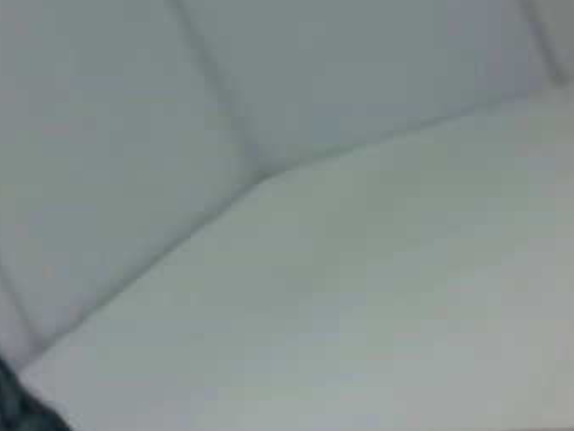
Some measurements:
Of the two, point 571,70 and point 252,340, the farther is point 571,70.
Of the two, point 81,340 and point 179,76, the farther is point 179,76.
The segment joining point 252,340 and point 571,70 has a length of 0.440 meters.
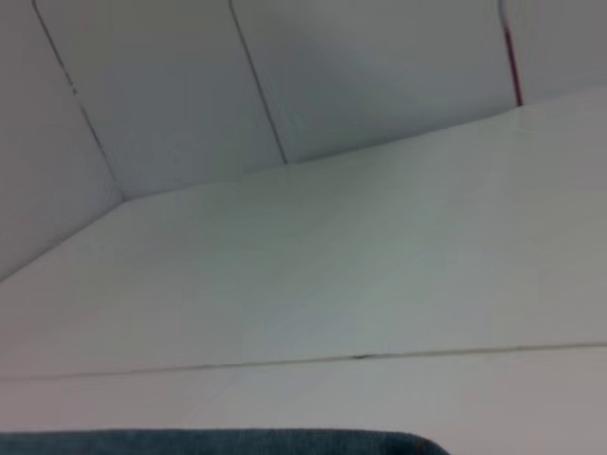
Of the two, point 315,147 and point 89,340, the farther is point 315,147.
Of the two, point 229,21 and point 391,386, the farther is point 229,21.
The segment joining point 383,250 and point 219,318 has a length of 0.173 meters.
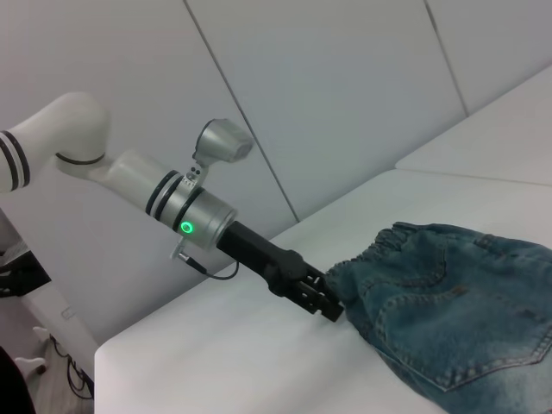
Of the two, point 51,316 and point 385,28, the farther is point 51,316.
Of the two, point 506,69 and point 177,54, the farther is point 506,69.
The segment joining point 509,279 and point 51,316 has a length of 1.669 meters.
